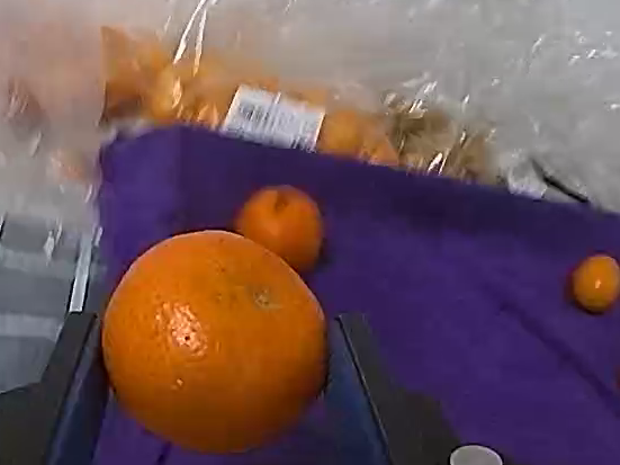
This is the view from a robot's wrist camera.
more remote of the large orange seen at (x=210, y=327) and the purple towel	the purple towel
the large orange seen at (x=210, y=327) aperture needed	1.4 inches
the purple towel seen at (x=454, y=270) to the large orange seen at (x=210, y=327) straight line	11.8 inches
